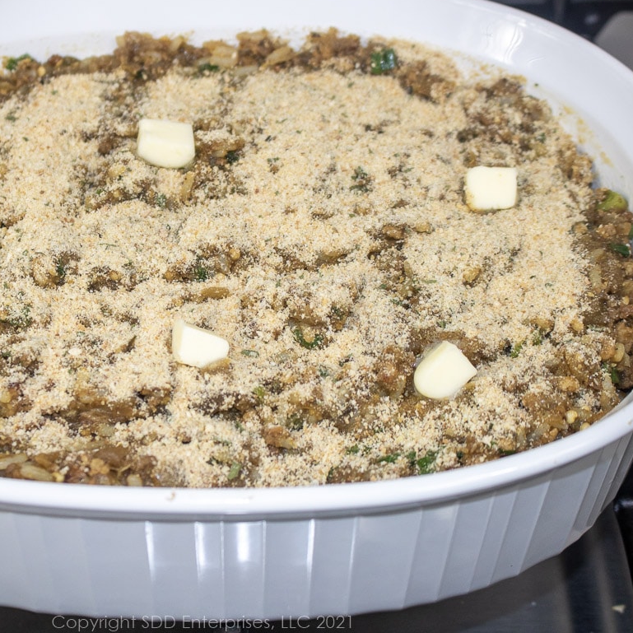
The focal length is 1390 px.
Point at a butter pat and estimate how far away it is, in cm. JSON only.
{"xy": [442, 371], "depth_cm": 41.7}
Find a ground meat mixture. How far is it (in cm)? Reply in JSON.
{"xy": [217, 255], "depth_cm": 45.7}
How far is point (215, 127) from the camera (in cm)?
50.0
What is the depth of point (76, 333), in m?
0.435
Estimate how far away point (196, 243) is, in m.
0.459
